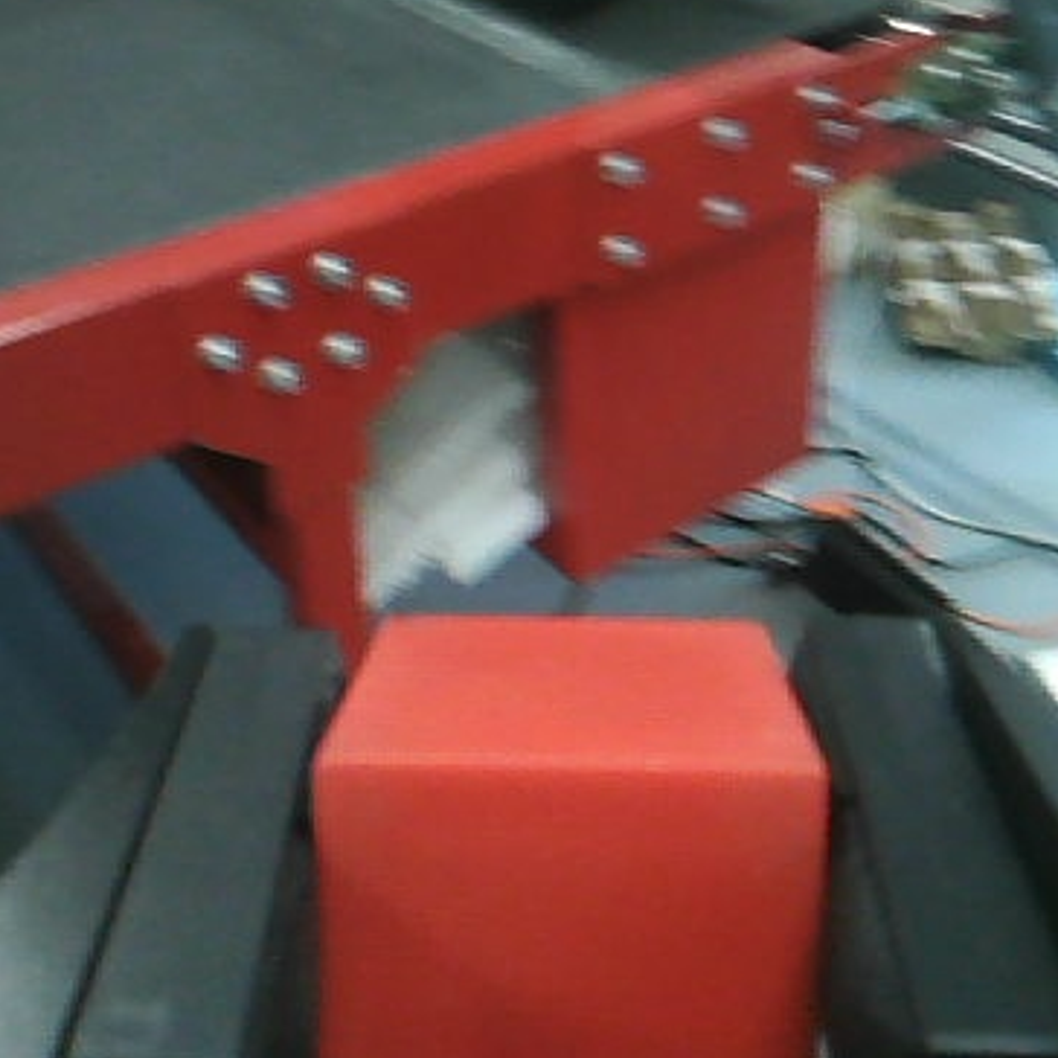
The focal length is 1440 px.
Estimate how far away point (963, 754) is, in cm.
9.6
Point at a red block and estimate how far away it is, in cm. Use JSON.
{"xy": [568, 812], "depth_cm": 9.4}
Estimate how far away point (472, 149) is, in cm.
83.4
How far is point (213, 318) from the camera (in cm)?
68.7
